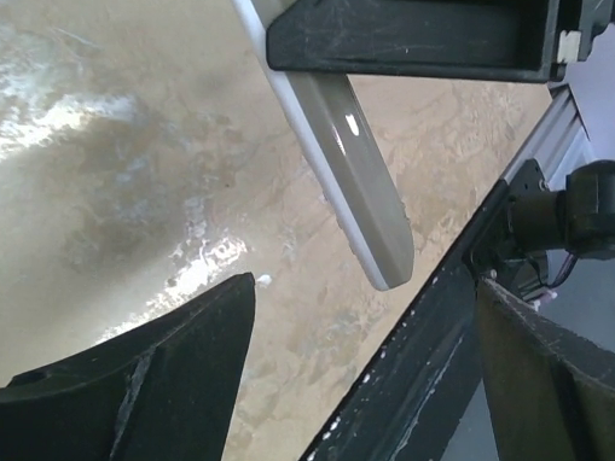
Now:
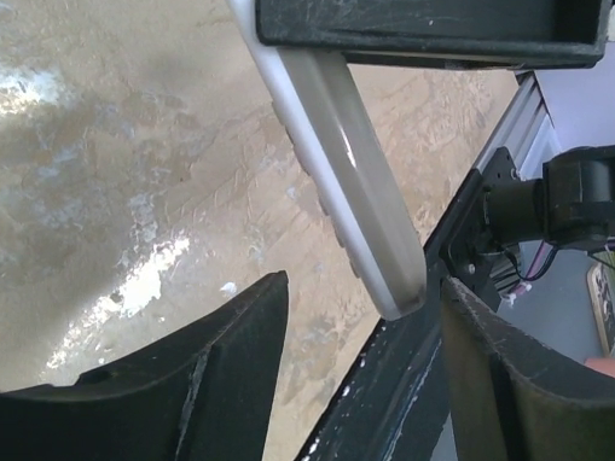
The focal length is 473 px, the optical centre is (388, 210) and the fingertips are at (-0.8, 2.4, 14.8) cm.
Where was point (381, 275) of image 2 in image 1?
[381, 273]
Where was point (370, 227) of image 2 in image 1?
[369, 229]
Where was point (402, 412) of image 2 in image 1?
[420, 402]
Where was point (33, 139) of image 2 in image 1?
[113, 151]
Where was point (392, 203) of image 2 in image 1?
[388, 207]
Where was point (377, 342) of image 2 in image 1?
[397, 336]
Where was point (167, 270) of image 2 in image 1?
[213, 262]
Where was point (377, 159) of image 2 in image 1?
[375, 168]
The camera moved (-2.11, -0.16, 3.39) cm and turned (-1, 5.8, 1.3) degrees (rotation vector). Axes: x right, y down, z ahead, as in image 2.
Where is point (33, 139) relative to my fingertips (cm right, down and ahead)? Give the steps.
In image 1: (113, 151)
Lens distortion: small
Corrected for the turn = (113, 151) rotated by (1, -5.8, -1.3) degrees = (42, 146)
Shift in x = 42 − 33 = 9 px, too small to triangulate
Estimated depth ≈ 19.9 cm
Right of the camera ≈ -15.2 cm
Down from the camera ≈ -3.0 cm
From the fingertips = (right, down, depth) − fingertips = (-15.2, -3.0, 19.9) − (-0.8, 2.4, 14.8) = (-14.4, -5.4, 5.1) cm
Between the fingers? no
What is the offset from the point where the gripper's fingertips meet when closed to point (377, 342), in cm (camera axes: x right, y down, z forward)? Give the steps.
In image 1: (397, 336)
Lens distortion: small
Corrected for the turn = (397, 336) rotated by (1, -5.8, -1.3) degrees = (352, 328)
Shift in x = 352 − 377 = -25 px
Pixels from centre = 352 − 388 = -36 px
Depth = (focal length × move right − pixels from centre × move ahead) / shift = (473 × (-2.11) − (-36) × 3.39) / (-25) = (-998.03 − (-122.04)) / (-25) = -875.99 / (-25) = 35.0 cm
Right of the camera = (x − centre x) × depth / focal length = (377 − 388) × 35.0 / 473 = -0.8 cm
Down from the camera = (y − centre y) × depth / focal length = (342 − 210) × 35.0 / 473 = 9.8 cm
From the fingertips = (right, down, depth) − fingertips = (-0.8, 9.8, 35.0) − (-0.8, 2.4, 14.8) = (0.0, 7.4, 20.2) cm
Between the fingers? no
